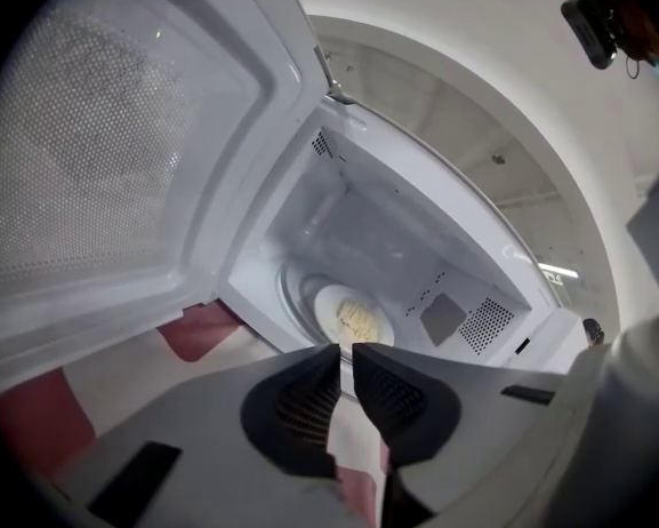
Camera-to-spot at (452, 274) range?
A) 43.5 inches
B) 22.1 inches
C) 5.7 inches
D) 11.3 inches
D) 11.3 inches
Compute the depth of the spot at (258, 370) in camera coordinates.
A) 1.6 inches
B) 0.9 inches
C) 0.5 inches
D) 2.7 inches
D) 2.7 inches
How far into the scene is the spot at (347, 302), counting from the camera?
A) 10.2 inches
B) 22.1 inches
A) 10.2 inches
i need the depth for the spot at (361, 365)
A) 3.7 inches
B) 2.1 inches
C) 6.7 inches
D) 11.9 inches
A) 3.7 inches
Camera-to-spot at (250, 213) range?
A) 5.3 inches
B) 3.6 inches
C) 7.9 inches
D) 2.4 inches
A) 5.3 inches
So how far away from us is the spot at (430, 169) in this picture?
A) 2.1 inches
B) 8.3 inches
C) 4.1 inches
C) 4.1 inches
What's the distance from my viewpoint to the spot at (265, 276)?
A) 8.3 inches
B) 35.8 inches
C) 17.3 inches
A) 8.3 inches
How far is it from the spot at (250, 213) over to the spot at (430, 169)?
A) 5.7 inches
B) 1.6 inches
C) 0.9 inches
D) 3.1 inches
A) 5.7 inches
